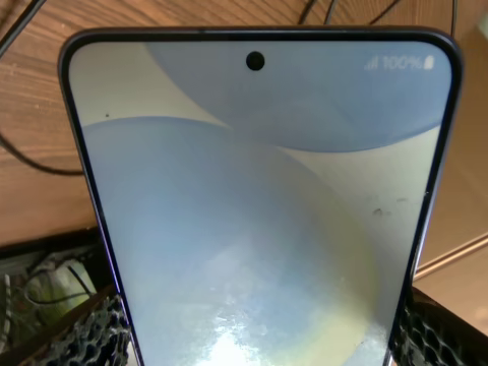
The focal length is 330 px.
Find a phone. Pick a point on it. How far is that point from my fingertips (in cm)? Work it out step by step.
Where the fingertips would meet: pixel (264, 300), depth ≈ 9.5 cm
Phone: pixel (262, 132), depth ≈ 6.6 cm
Forward = object depth - fingertip depth = 6.6 - 9.5 = -2.9 cm
Right of the fingertips ≈ 0.0 cm
Down from the fingertips ≈ -4.4 cm
Distance = √(forward² + right² + down²) = √((-2.9)² + 0.0² + (-4.4)²) = 5.3 cm
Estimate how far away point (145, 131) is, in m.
0.068
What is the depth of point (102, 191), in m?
0.075
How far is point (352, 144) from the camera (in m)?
0.066
